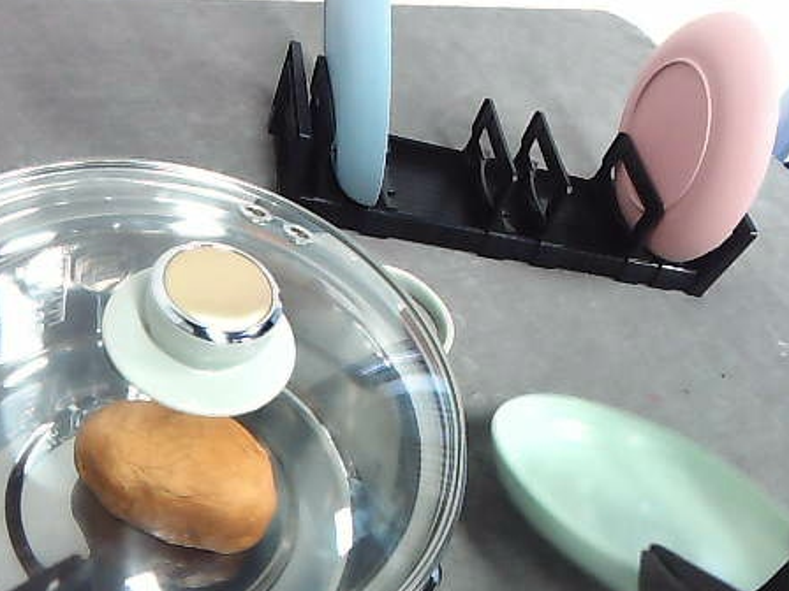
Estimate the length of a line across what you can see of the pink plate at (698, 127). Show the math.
Actual size ≈ 19.7 cm
Edges: (662, 260), (728, 13)
Apparent size = √((728 - 662)² + (260 - 13)²) = 256 px
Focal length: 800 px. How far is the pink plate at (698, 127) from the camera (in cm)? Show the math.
Depth = focal length · actual size / apparent size = 800 · 19.7 / 256 = 61.6 cm
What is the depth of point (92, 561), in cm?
38.0
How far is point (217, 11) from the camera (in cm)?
77.7
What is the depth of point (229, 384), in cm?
28.7
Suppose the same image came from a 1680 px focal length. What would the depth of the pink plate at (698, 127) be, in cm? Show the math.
Depth = focal length · actual size / apparent size = 1680 · 19.7 / 256 = 129.3 cm
